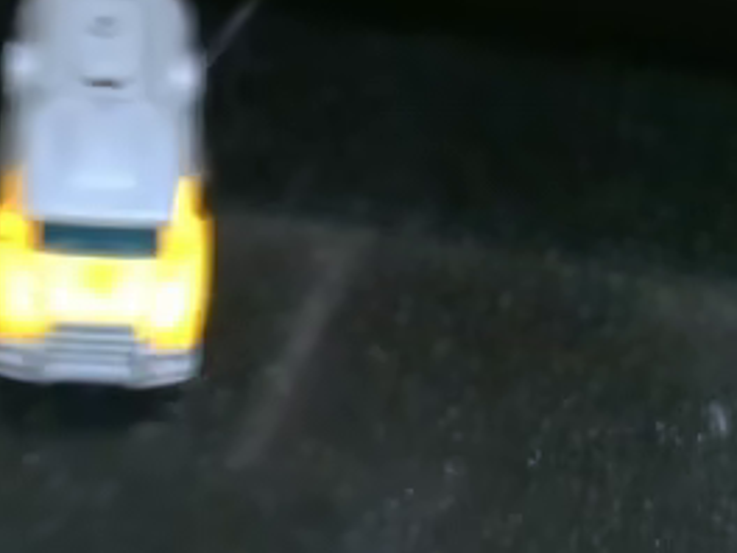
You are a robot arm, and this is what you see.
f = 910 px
By my estimate, the toy truck at pixel (99, 182) is 21 centimetres from the camera.
Between the black mat at pixel (481, 506) and the spot at pixel (534, 79), the one that comes first in depth is the black mat at pixel (481, 506).
As the crow flies, the black mat at pixel (481, 506) to the toy truck at pixel (99, 182) is 15 centimetres.
The spot at pixel (12, 308) has a depth from the camera of 22 centimetres.
The spot at pixel (118, 85) and the spot at pixel (319, 15) are 15 centimetres apart.
A string stretched from the spot at pixel (635, 146) to the spot at pixel (534, 79) would measure 5 centimetres.
Along the camera's viewing axis, the spot at pixel (202, 414) is 26 centimetres out.
Of the spot at pixel (635, 146) and the spot at pixel (118, 85), the lower depth value goes to the spot at pixel (118, 85).
